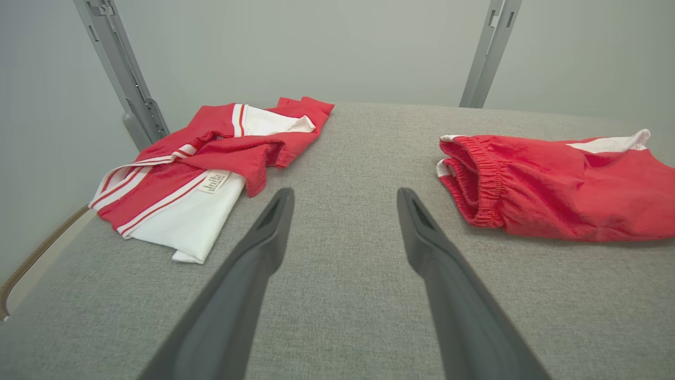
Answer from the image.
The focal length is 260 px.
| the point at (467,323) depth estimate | 6 centimetres. |
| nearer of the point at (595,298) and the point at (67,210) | The point at (595,298). |
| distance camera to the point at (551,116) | 45 centimetres. |
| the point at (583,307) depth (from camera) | 19 centimetres. |
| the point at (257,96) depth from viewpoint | 79 centimetres. |
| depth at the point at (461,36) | 66 centimetres. |
